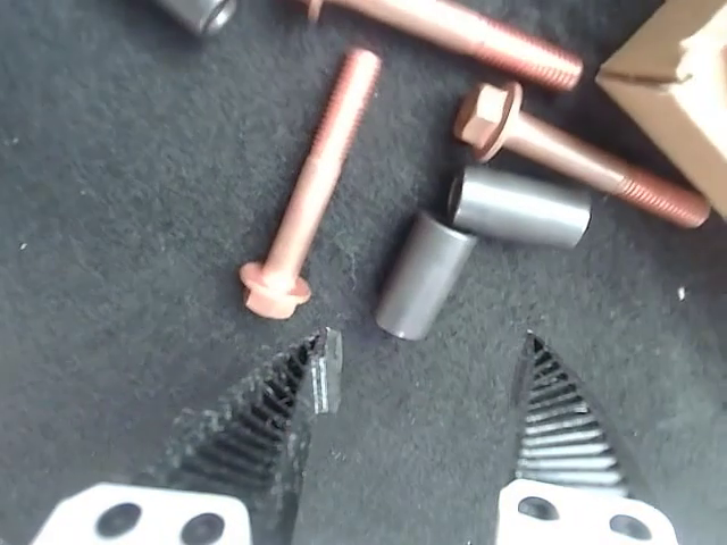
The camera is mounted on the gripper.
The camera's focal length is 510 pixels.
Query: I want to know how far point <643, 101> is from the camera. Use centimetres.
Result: 12.2 centimetres
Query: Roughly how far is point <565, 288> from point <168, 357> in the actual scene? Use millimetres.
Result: 131 millimetres
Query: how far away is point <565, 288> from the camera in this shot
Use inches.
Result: 6.6 inches
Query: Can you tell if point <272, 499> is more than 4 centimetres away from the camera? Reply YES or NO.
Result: YES
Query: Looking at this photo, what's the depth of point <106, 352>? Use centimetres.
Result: 17.0 centimetres
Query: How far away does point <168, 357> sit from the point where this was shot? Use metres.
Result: 0.171 metres
